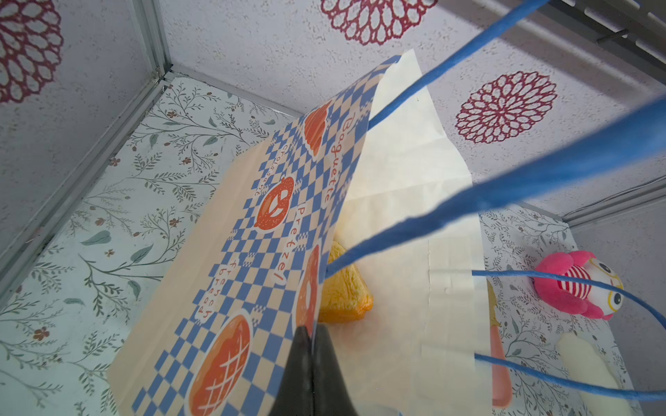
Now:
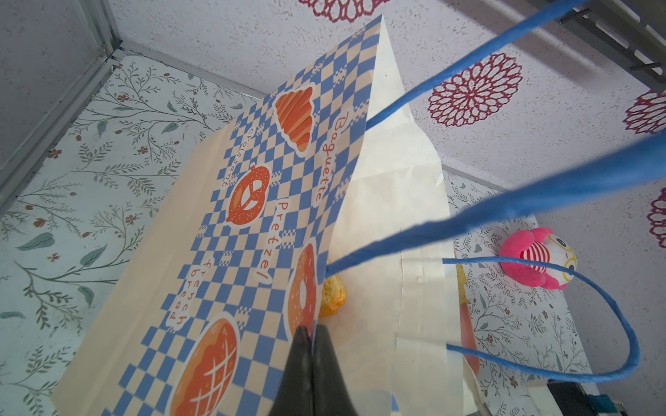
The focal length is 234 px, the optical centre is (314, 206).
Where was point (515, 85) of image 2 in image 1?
[549, 103]
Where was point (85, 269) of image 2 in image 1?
[134, 265]
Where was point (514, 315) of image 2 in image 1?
[551, 344]
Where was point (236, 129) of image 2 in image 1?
[272, 145]
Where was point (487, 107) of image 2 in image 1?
[519, 124]
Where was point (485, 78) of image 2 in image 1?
[516, 96]
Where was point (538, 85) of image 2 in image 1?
[574, 103]
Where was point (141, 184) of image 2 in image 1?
[184, 191]
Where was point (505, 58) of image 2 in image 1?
[537, 76]
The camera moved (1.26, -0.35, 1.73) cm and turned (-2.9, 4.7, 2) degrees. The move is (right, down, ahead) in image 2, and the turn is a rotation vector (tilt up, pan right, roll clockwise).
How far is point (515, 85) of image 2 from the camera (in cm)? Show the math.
In image 1: (549, 103)
Lens distortion: small, but non-square pixels can throw off triangulation
Estimated depth ≈ 48.3 cm
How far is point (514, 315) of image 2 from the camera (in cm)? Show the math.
In image 1: (551, 344)
Lens distortion: small, but non-square pixels can throw off triangulation
Estimated depth ≈ 52.3 cm
